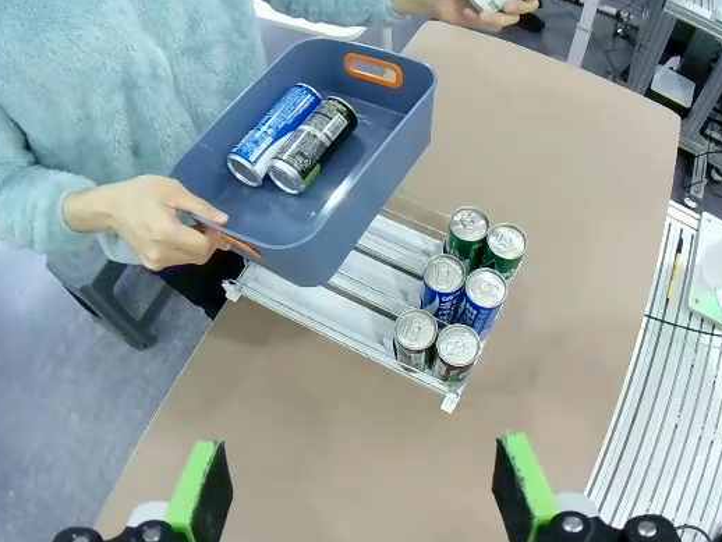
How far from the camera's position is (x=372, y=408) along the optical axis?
0.67 metres

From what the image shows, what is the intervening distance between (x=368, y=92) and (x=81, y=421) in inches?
62.91

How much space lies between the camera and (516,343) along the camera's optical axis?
0.70 meters

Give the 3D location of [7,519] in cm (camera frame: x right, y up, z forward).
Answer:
(-133.8, -91.8, 138.9)

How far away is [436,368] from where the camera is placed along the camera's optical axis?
2.054ft

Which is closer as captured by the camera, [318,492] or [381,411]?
[318,492]

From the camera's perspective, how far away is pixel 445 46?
972 mm

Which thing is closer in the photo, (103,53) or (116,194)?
(116,194)

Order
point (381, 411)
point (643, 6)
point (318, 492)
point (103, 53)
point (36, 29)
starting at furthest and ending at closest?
point (643, 6)
point (381, 411)
point (318, 492)
point (103, 53)
point (36, 29)

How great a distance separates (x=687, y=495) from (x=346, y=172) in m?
0.78

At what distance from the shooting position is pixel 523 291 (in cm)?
72.9

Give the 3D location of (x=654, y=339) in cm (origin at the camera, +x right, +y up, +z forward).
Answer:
(54.2, -12.1, 81.3)

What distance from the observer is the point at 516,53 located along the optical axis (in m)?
0.96

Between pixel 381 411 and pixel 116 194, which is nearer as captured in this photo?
pixel 116 194

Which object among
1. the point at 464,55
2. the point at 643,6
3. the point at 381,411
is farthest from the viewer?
the point at 643,6

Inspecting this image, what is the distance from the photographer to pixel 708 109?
1.57 meters

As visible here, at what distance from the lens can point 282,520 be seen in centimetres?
61.1

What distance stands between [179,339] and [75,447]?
567 mm

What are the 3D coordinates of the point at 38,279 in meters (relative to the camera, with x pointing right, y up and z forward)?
(-1.378, -0.023, 1.842)

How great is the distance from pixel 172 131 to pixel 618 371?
707 millimetres

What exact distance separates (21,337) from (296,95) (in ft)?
5.96

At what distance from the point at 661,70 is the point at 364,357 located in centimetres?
194.6

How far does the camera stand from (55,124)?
494mm
